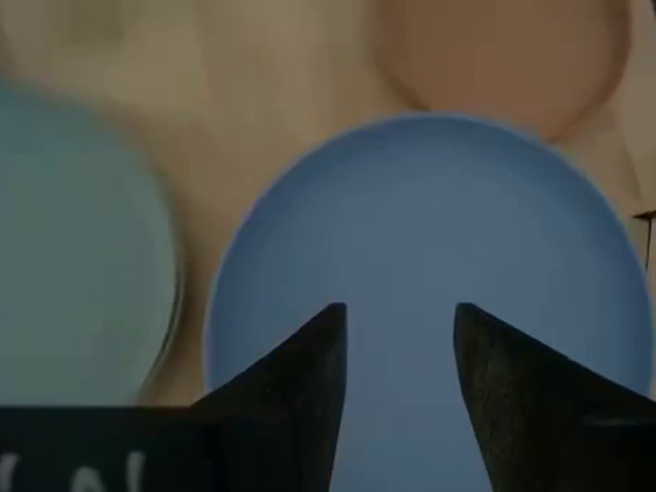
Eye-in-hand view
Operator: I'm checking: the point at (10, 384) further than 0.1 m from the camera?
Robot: yes
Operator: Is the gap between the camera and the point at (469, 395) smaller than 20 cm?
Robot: yes
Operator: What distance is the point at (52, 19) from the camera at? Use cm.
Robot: 28.9
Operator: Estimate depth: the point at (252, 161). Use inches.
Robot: 9.3
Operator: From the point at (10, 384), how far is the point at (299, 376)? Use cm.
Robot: 20.3
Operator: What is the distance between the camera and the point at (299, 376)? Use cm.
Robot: 6.9
